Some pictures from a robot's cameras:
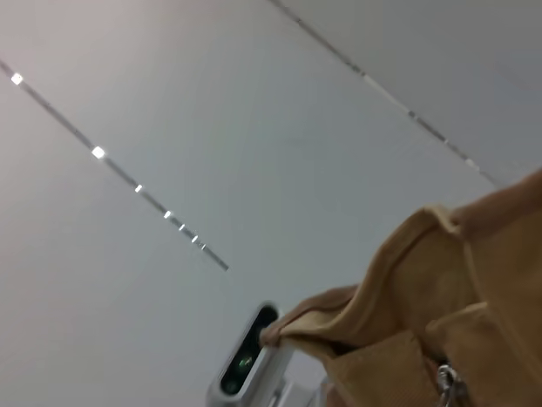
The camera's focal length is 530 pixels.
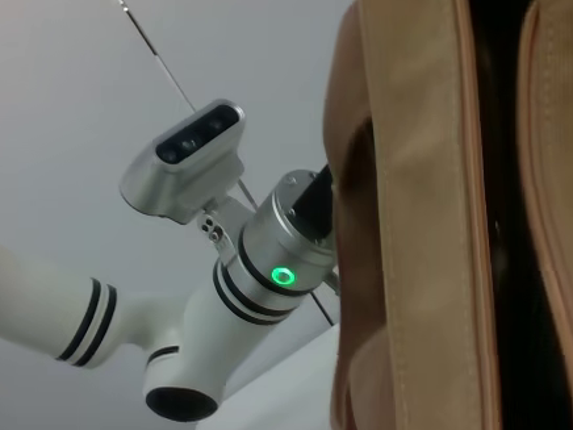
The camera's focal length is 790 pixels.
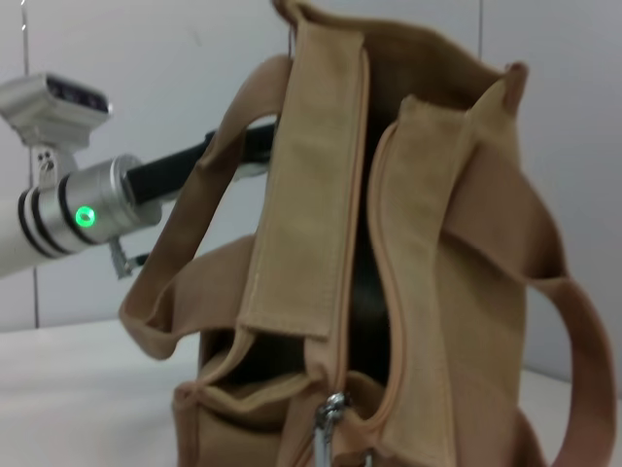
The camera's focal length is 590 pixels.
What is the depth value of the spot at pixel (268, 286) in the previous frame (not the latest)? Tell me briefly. 16.4 inches from the camera.
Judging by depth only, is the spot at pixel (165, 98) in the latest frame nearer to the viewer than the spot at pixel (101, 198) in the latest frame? no
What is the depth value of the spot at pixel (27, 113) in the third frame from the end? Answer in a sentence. It's about 35.0 inches away.
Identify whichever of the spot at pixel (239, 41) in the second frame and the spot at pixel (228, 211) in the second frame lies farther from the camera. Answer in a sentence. The farther one is the spot at pixel (239, 41) in the second frame.
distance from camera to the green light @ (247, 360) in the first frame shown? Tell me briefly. 14.6 inches from the camera.
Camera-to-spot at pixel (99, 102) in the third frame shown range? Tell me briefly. Maybe 16.9 inches.
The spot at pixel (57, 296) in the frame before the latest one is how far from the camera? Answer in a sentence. The spot at pixel (57, 296) in the frame before the latest one sits about 19.3 inches away.
